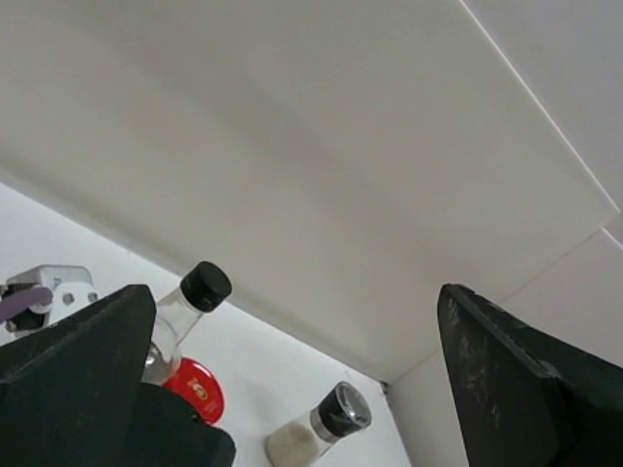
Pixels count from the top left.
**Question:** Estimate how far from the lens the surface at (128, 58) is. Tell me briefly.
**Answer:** 64.7cm.

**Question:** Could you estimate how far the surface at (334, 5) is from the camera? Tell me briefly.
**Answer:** About 65.8cm from the camera.

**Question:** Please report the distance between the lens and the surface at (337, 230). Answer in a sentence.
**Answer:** That's 87.3cm.

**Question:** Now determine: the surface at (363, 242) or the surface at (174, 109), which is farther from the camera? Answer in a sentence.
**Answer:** The surface at (363, 242) is further.

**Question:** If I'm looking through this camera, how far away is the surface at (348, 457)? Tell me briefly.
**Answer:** Somewhere near 84.0cm.

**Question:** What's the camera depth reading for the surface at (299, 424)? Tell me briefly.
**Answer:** 69.6cm from the camera.

